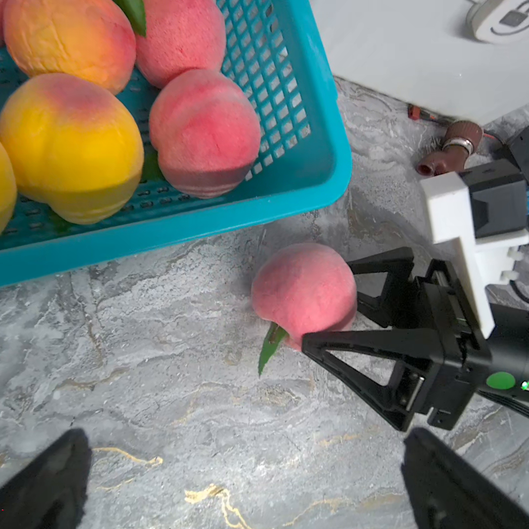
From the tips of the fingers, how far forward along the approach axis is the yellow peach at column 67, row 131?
about 0.124 meters

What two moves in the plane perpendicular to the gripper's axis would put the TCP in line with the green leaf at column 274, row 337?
right 0.019 meters and down 0.074 meters

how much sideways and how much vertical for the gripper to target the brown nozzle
right 0.224 meters and up 0.014 meters

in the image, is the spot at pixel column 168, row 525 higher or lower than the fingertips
lower

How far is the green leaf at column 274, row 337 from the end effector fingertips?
about 0.158 meters

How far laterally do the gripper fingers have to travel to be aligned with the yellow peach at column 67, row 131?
left 0.096 meters

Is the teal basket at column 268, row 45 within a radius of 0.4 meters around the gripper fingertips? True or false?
true

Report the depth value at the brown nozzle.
about 0.375 meters

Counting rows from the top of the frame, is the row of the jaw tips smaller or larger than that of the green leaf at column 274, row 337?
larger

